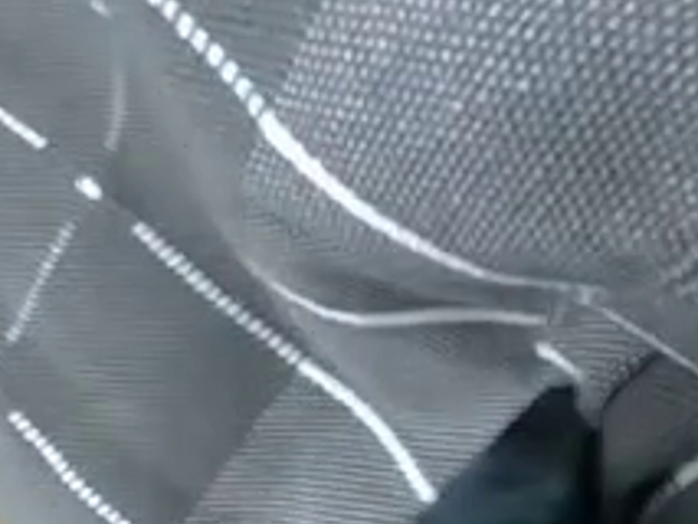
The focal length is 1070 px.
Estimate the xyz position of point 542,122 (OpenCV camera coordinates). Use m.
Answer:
(0.012, -0.009, 0.066)

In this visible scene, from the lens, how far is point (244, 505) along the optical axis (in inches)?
5.92

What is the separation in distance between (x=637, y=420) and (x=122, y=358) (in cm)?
9.6

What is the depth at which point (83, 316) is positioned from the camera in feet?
0.55

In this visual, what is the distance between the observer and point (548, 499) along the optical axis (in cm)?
7.5

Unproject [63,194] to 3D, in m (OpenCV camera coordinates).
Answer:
(-0.041, -0.010, 0.167)

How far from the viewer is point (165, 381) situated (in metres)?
0.16

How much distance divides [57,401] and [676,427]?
114 millimetres

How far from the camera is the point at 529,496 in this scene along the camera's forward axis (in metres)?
0.08

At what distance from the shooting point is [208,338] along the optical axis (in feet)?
0.50

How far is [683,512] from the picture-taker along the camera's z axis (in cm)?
8.3

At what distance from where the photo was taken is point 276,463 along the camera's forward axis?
5.74 inches

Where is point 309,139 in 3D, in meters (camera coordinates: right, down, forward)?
(-0.002, -0.008, 0.074)

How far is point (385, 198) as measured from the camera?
2.88 inches

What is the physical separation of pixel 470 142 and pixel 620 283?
0.045 feet
